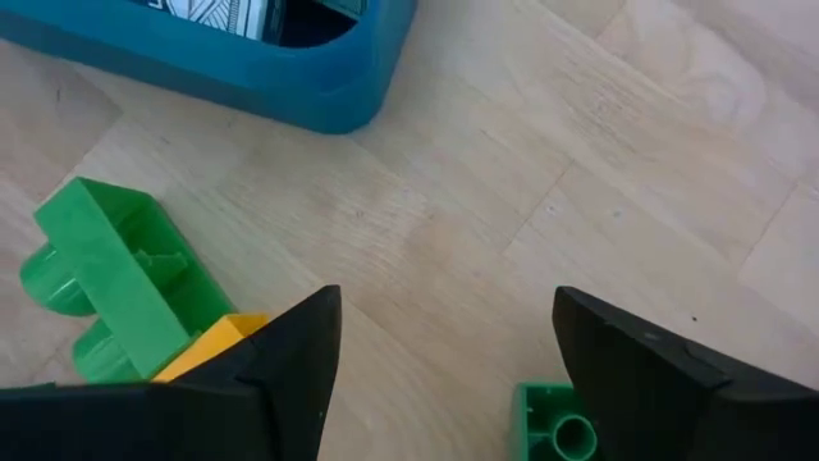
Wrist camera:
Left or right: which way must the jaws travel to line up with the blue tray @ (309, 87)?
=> left
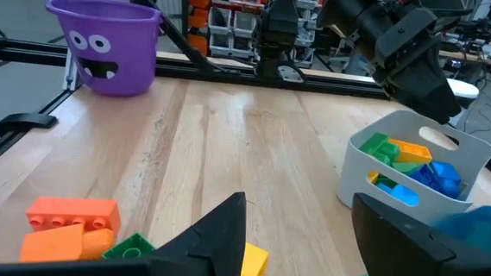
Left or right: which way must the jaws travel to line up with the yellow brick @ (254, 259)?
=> left
